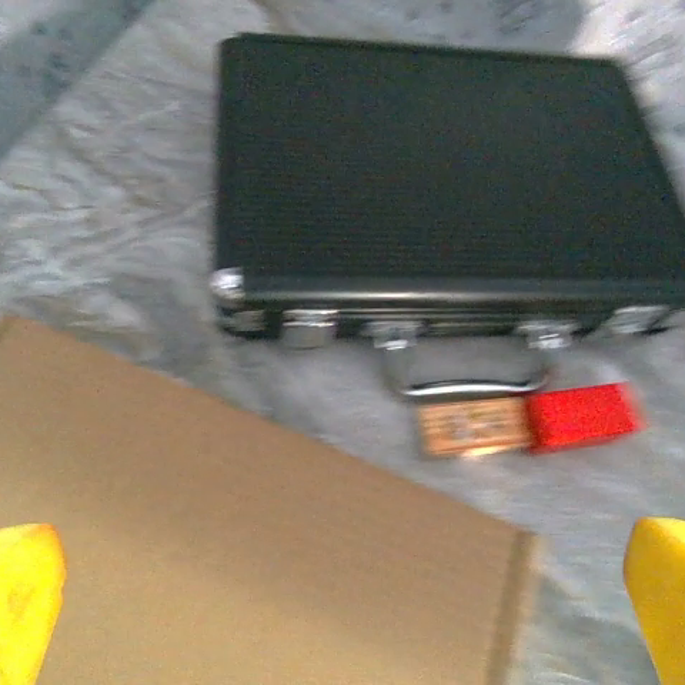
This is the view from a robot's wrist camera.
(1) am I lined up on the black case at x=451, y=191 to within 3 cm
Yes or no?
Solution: no
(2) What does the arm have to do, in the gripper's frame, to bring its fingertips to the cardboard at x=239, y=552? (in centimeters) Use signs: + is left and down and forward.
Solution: (4.4, 11.5, 11.0)
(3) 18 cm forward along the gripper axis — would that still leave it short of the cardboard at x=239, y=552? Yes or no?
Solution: no
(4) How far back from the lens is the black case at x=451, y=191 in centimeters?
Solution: 32.7
